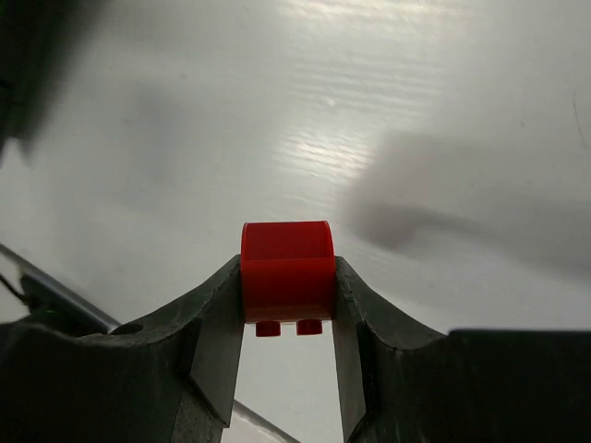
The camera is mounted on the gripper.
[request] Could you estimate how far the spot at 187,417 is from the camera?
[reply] Roughly 7.3 centimetres from the viewpoint.
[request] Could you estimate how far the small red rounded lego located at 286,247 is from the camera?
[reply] Roughly 13.3 centimetres from the viewpoint.
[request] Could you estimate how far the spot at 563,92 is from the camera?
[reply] Roughly 13.4 centimetres from the viewpoint.
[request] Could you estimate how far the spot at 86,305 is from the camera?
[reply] Roughly 44.0 centimetres from the viewpoint.
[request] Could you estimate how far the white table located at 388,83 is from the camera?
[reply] Roughly 16.6 centimetres from the viewpoint.
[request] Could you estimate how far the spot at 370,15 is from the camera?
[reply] Roughly 15.9 centimetres from the viewpoint.
